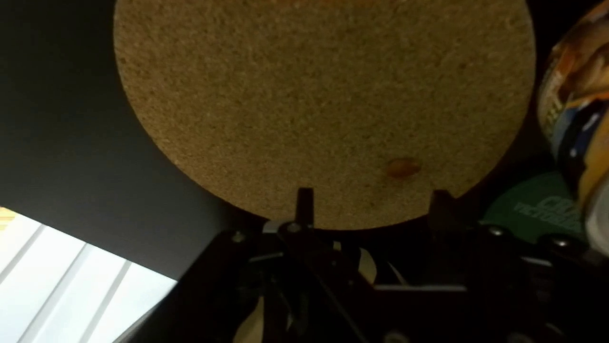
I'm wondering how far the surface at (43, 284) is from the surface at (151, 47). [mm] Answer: About 1002 mm.
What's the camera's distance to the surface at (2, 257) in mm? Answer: About 881 mm.
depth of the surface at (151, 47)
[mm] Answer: About 146 mm.
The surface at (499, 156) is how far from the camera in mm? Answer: About 159 mm.
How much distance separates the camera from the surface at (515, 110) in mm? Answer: About 140 mm.
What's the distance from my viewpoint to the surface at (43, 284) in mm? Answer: About 879 mm.
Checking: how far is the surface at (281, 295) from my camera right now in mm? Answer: About 121 mm.
